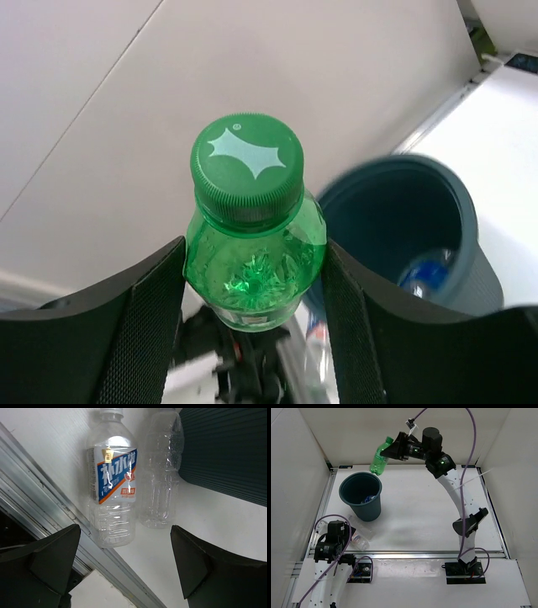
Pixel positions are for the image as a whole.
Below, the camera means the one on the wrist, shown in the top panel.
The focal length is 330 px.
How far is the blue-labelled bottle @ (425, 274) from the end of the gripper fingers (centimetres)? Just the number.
43.2

